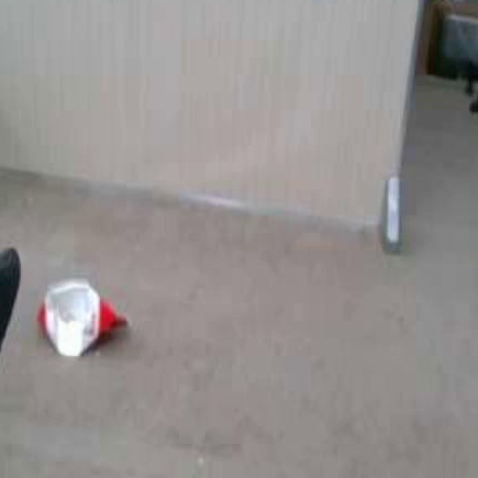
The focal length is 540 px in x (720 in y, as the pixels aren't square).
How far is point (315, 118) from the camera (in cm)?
137.0
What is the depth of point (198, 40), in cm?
136.3
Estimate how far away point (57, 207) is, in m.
1.327
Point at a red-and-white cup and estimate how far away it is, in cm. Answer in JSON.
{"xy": [76, 317], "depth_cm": 84.9}
